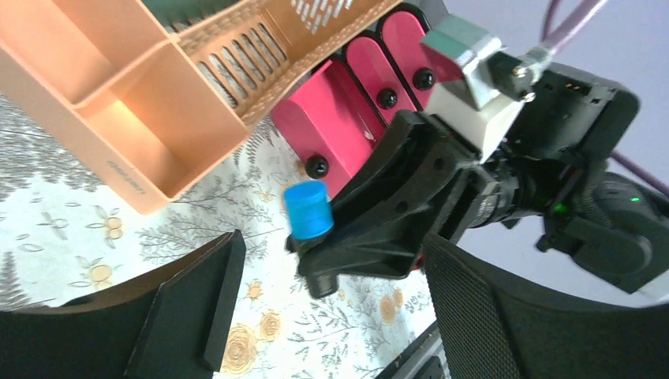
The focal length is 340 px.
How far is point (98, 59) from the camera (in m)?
0.248
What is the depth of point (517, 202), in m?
0.245
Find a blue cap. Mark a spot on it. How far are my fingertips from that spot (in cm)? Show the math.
Where the fingertips would meet: pixel (331, 236), depth ≈ 14.9 cm
Blue cap: pixel (308, 208), depth ≈ 19.4 cm
Ahead = object depth − fingertip depth = 19.4 − 14.9 = 4.5 cm
Right of the fingertips ≈ -1.4 cm
Down from the fingertips ≈ -1.0 cm
Total distance = √(ahead² + right² + down²) = √(4.5² + (-1.4)² + (-1.0)²) = 4.8 cm
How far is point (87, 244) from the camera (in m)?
0.231
